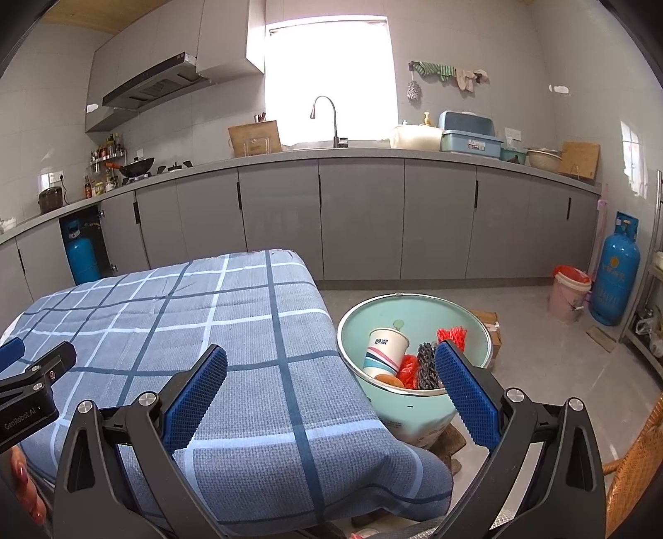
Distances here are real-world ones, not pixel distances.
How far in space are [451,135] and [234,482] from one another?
1676mm

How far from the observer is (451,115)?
128.1cm

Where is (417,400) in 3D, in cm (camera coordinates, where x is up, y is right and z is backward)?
(-13.5, 9.4, -23.5)

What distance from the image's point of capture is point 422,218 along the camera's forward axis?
123.7 cm

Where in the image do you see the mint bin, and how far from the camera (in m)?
(419, 409), 0.243 m

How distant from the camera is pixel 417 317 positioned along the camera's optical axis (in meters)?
0.422

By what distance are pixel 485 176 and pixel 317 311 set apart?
1248 millimetres

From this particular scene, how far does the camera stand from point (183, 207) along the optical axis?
51.41 inches

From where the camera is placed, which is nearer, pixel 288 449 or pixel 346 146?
pixel 288 449

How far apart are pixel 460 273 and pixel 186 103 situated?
7.779ft

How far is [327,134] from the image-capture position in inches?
62.87

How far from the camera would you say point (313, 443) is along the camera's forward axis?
184 mm

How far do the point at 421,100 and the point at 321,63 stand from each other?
0.757 meters

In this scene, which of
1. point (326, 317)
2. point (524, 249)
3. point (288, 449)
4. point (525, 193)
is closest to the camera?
point (288, 449)

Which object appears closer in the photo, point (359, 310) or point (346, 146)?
point (359, 310)

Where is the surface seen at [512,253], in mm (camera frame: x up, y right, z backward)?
(116, 1115, -1253)

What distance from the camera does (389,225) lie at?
49.95 inches

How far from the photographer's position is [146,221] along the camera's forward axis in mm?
1354
